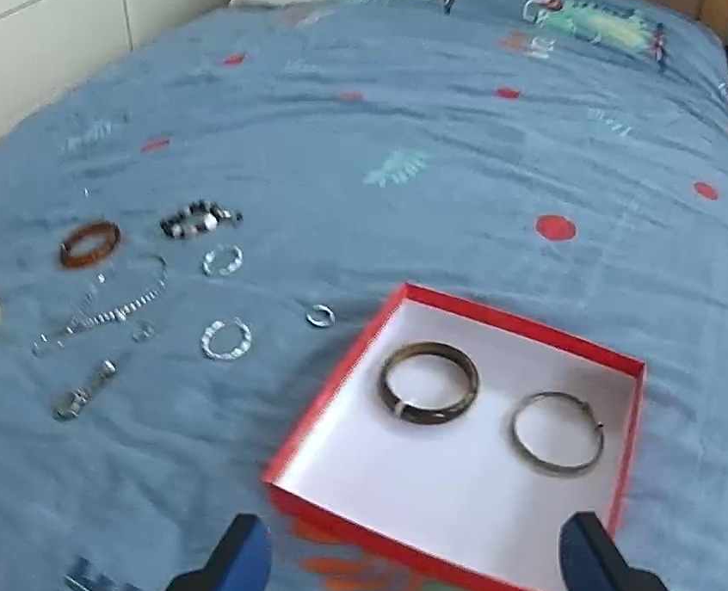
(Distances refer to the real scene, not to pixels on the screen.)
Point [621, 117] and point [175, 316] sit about 29.9 in from each other.
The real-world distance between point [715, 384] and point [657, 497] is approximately 5.5 in.
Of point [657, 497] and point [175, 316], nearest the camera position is point [657, 497].
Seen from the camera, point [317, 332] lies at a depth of 16.9 in.
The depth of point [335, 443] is 14.0 in.
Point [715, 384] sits 14.9 in from the camera.
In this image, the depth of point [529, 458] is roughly 13.4 in.
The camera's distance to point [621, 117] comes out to 31.1 in.
